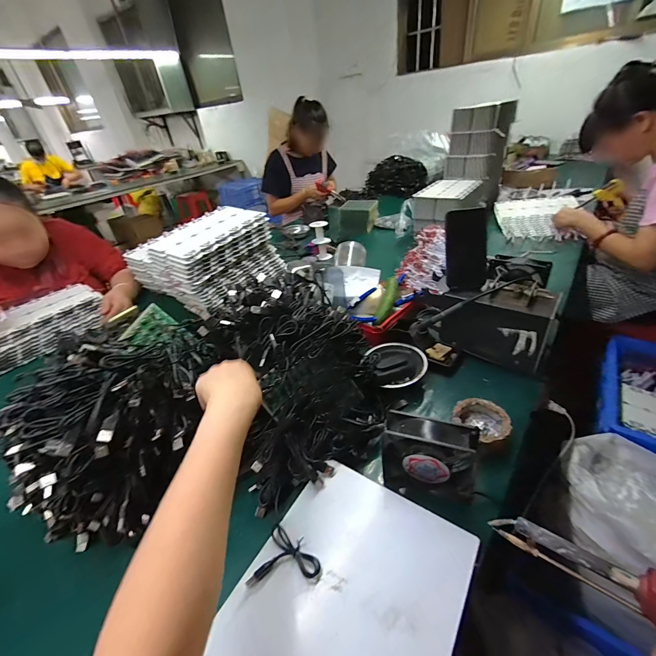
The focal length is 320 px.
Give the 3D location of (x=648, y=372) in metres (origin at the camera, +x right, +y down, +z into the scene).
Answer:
(1.149, 0.160, 1.132)

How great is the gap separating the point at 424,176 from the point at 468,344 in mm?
1562

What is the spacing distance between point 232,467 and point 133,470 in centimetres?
17.9

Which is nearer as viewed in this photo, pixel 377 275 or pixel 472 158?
pixel 377 275

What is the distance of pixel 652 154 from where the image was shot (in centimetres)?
100.0

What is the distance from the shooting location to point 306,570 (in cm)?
36.4

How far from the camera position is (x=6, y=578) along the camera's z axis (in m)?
0.53

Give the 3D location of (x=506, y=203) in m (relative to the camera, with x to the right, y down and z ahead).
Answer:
(0.803, -0.560, 1.420)

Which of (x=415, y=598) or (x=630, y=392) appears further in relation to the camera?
(x=630, y=392)

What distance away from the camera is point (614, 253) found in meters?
1.09

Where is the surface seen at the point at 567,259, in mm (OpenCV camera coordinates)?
(833, -239, 1100)

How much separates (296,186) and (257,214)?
99.7 cm

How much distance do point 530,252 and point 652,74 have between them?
0.54m

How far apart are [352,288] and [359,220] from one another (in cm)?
68.0

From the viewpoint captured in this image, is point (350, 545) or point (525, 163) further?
point (525, 163)

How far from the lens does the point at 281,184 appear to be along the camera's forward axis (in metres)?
1.80

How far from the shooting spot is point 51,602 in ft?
1.74

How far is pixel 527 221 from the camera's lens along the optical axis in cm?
129.9

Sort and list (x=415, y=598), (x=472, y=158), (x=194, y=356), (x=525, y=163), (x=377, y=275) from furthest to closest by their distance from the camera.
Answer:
(x=525, y=163) > (x=472, y=158) > (x=377, y=275) > (x=194, y=356) > (x=415, y=598)

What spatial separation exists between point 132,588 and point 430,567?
0.30 meters

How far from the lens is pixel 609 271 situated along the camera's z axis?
1.12m

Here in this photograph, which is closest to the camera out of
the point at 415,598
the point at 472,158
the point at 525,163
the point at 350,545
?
the point at 415,598

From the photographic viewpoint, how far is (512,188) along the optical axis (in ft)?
5.25
